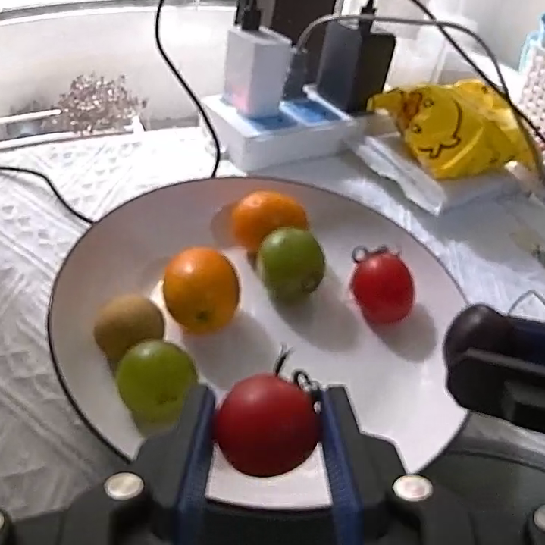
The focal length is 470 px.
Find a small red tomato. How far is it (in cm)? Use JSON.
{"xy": [383, 289], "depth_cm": 20.1}
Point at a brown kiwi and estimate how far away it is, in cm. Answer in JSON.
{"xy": [129, 327], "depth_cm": 16.8}
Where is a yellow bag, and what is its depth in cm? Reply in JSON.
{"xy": [457, 129], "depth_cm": 28.4}
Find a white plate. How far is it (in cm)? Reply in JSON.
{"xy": [419, 402], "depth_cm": 17.8}
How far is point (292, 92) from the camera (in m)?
0.335
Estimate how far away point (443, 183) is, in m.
0.296
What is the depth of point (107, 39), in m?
1.425
